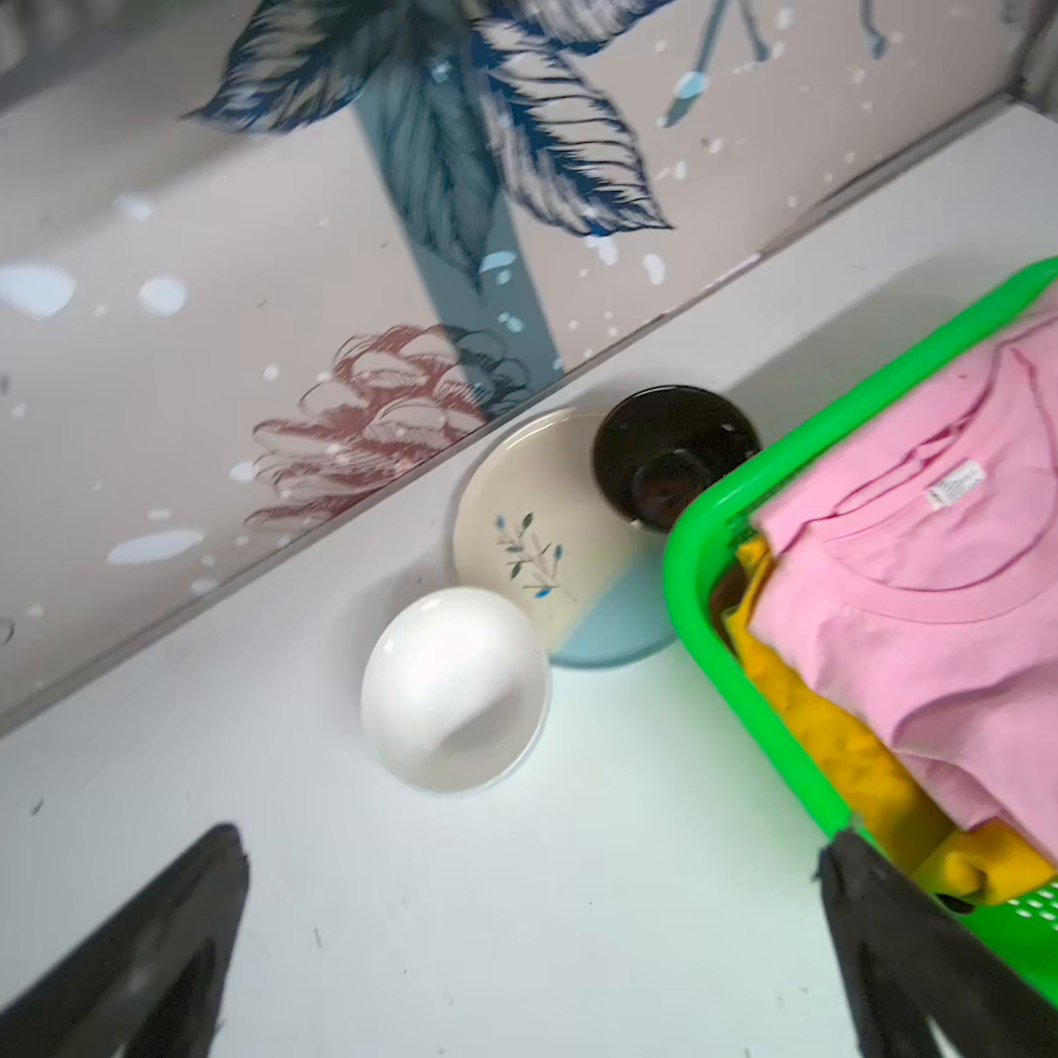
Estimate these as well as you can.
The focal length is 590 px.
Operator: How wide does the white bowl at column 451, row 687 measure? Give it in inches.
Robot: 4.7 inches
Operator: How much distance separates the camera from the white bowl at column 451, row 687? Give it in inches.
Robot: 15.7 inches
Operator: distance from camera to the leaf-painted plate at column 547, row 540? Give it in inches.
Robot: 17.7 inches
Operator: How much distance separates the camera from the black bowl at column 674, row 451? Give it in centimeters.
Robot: 43.7 centimeters
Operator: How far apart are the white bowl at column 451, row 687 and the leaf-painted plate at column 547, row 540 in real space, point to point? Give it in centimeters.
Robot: 12.3 centimeters
